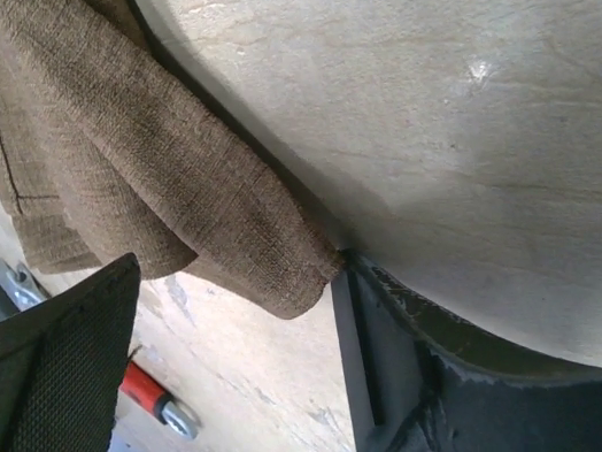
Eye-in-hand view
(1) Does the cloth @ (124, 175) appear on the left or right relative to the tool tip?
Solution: left
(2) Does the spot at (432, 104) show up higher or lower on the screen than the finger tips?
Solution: higher
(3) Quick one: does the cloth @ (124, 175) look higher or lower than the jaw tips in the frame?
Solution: higher
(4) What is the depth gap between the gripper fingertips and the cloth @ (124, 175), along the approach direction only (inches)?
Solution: 0.9
